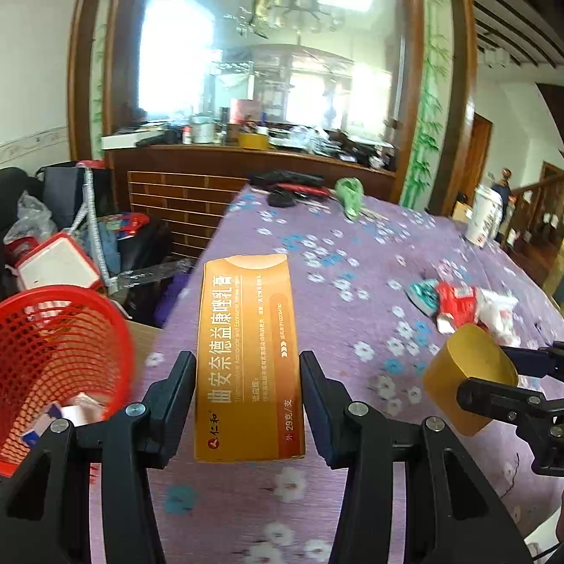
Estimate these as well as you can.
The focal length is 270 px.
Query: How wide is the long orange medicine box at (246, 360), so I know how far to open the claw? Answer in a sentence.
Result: The span of the long orange medicine box at (246, 360) from edge to edge is 1.7 inches.
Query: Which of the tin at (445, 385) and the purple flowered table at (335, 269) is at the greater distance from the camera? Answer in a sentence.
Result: Checking the tin at (445, 385) against the purple flowered table at (335, 269), the farther from the camera turns out to be the purple flowered table.
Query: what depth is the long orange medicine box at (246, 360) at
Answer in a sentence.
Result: The long orange medicine box at (246, 360) has a depth from the camera of 4.4 inches.
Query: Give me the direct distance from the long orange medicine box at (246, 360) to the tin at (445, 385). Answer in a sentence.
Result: The real-world distance between the long orange medicine box at (246, 360) and the tin at (445, 385) is approximately 4.5 inches.
